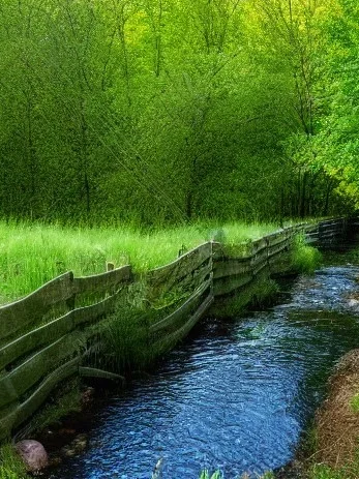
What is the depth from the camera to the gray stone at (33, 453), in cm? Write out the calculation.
Edge pixels: (23, 439), (40, 470)
True size parallel to the image plane: about 25.0 cm
Size in pixels = sqrt((40 - 23)^2 + (470 - 439)^2) = 35 px
Focal length: about 510 px
Distance from the camera = focal length * true size / size in pixels = 510 * 25.0 / 35 = 364.3 cm
